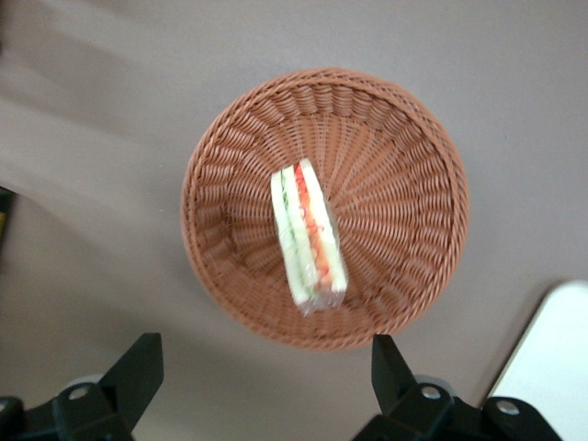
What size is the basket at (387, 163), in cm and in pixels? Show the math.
True size ≈ 28.8 cm
Edge pixels: (225, 309), (426, 108)
Size in the image = √((426 − 225)² + (309 − 108)²) = 284 px
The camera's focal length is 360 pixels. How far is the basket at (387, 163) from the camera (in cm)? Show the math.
Depth = focal length × true size / size in the image = 360 × 28.8 / 284 = 36.5 cm
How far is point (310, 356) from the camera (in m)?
0.453
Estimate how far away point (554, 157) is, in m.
0.394
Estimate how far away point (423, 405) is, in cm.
9.8
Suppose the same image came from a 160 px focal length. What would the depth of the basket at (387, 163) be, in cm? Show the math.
Depth = focal length × true size / size in the image = 160 × 28.8 / 284 = 16.2 cm
